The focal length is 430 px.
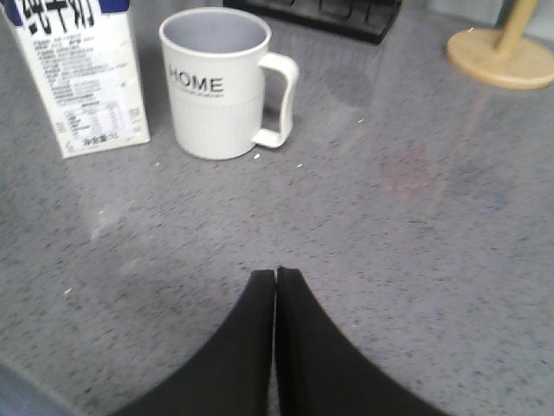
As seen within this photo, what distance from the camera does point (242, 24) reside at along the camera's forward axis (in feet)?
1.187

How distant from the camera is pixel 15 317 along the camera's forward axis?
0.254 m

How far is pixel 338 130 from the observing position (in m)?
0.409

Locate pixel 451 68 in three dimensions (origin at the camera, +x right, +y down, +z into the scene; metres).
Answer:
(0.214, -0.157, 0.520)

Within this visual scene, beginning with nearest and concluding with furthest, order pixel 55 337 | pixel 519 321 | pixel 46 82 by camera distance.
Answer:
pixel 55 337
pixel 519 321
pixel 46 82

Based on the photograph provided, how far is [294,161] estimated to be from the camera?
1.215ft

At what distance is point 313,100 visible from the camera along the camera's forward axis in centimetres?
44.4

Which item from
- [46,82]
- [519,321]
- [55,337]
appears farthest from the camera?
[46,82]

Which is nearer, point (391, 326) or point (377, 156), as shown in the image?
point (391, 326)

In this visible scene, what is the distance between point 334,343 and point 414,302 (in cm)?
22.0

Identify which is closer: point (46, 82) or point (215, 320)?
point (215, 320)

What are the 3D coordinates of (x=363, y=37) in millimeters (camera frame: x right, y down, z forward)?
(116, -206, 552)

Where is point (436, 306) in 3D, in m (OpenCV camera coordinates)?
(0.105, 0.070, 0.277)

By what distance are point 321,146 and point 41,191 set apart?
0.232 meters

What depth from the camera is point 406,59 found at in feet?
1.725

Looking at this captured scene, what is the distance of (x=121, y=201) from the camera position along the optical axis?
1.057 feet

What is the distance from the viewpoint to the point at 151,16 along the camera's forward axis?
0.520 m

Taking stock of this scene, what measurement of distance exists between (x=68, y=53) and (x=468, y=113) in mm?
377

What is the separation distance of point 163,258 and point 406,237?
17.6 cm

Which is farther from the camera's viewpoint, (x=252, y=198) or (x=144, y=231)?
(x=252, y=198)

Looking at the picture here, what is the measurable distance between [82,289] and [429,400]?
214 millimetres

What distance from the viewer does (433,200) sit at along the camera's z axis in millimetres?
349

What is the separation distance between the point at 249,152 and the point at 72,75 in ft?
0.486
